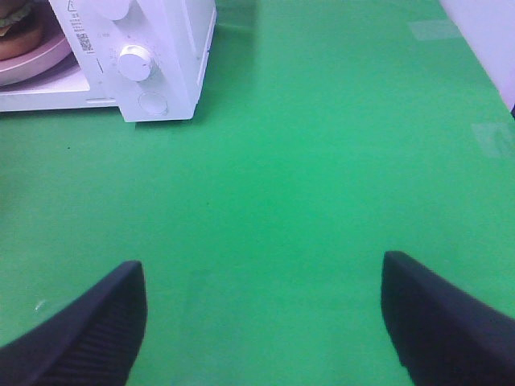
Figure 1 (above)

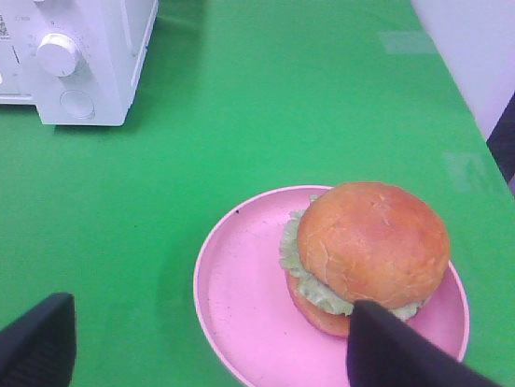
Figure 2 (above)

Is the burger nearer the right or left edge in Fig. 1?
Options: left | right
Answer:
left
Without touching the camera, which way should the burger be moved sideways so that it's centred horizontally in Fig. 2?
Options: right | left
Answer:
left
